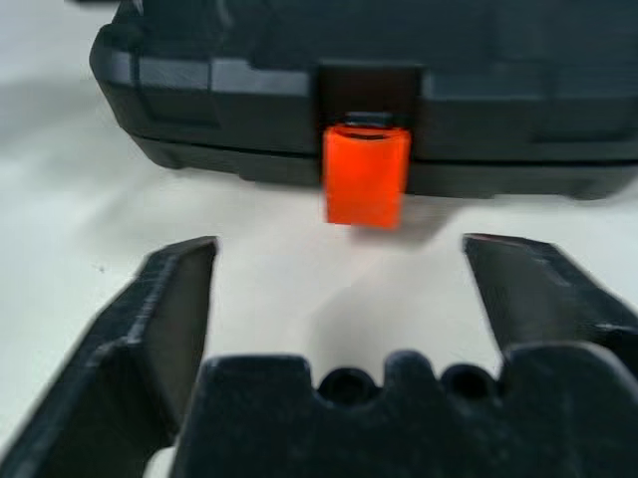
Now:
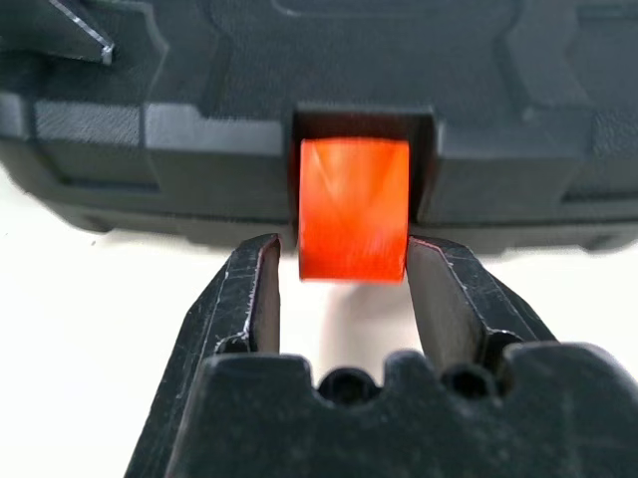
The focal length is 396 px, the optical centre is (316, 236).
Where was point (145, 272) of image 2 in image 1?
[205, 197]
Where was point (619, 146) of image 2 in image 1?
[575, 95]
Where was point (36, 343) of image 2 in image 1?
[127, 241]
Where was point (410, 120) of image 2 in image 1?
[405, 72]
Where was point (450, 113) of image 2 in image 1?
[436, 66]
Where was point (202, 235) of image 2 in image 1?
[250, 168]
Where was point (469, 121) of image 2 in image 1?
[450, 73]
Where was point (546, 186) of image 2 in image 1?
[516, 128]
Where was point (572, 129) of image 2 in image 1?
[535, 80]
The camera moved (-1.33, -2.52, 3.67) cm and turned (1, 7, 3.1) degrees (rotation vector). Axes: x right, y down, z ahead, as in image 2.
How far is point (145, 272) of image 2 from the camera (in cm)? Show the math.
Same point in image 1: (205, 197)
Lens distortion: small
Without the rotation = (205, 197) rotated by (-1, -7, -3.1) degrees = (149, 210)
Shift in y = 210 − 272 = -62 px
Pixels from centre = 210 − 236 = -26 px
Depth = (focal length × move down − pixels from centre × move ahead) / shift = (396 × (-2.52) − (-26) × 3.67) / (-62) = (-997.92 − (-95.42)) / (-62) = -902.5 / (-62) = 14.6 cm
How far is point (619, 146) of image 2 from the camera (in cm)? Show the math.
Same point in image 1: (575, 95)
Lens distortion: small
Without the rotation = (575, 95) rotated by (-1, -7, -3.1) degrees = (502, 100)
Shift in x = 502 − 619 = -117 px
Pixels from centre = 502 − 316 = 186 px
Depth = (focal length × move right − pixels from centre × move ahead) / shift = (396 × (-1.33) − 186 × 3.67) / (-117) = (-526.68 − 682.62) / (-117) = -1209.3 / (-117) = 10.3 cm
